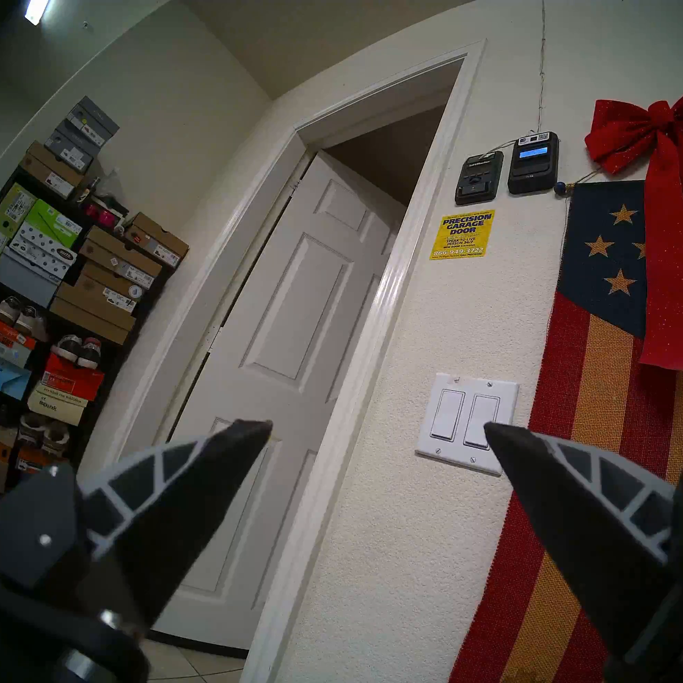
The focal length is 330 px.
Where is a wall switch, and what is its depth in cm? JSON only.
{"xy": [462, 404], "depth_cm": 42.8}
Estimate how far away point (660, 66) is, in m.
0.495
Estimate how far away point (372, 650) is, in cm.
34.1
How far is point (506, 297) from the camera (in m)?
0.473
